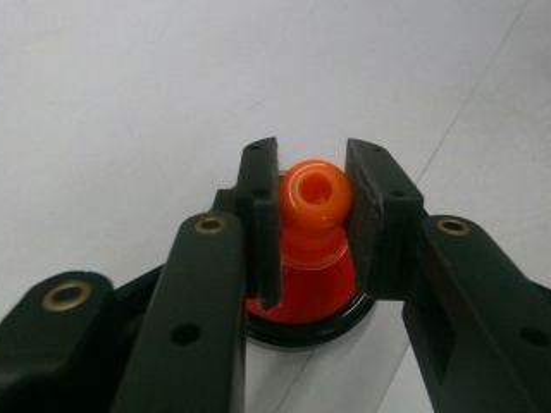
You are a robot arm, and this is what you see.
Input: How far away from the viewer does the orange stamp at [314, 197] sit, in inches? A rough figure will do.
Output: roughly 4 in
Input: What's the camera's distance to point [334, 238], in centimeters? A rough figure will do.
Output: roughly 10 cm
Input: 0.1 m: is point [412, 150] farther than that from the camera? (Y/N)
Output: Y
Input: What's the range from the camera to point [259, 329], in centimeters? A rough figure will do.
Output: roughly 12 cm
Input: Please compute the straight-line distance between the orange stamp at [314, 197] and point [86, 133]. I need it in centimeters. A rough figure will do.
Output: roughly 12 cm
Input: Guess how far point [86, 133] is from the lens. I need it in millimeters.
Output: roughly 174 mm
